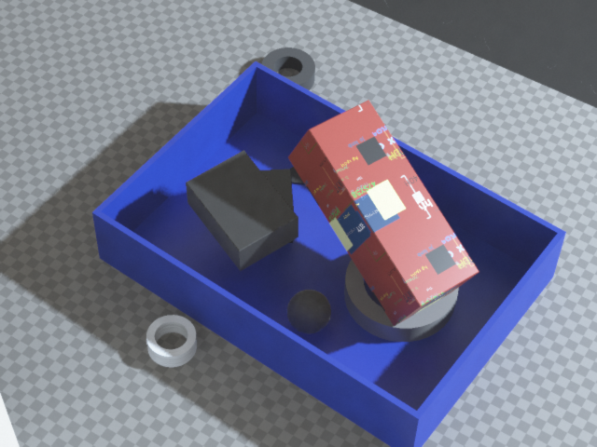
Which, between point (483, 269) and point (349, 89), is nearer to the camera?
point (483, 269)

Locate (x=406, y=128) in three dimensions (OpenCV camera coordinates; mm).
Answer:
(119, -105, 1499)

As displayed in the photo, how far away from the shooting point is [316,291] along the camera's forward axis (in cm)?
135.7

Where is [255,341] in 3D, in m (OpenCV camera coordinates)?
(-0.041, 0.112, 1.285)

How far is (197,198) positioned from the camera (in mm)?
1313

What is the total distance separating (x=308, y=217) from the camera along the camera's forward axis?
4.641ft

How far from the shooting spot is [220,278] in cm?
136.4

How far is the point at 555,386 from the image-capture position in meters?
1.30

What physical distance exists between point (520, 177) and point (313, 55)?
284 mm

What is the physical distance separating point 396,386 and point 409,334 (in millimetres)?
53

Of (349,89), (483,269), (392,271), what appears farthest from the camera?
(349,89)

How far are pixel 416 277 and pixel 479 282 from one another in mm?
143

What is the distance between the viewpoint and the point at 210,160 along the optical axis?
4.789 ft

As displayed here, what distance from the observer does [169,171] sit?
140.1 cm

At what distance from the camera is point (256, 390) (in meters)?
1.29

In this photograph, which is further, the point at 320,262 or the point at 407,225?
the point at 320,262

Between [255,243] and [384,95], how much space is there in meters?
0.32

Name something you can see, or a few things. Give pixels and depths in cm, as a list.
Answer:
- ball (309, 311): 129.5 cm
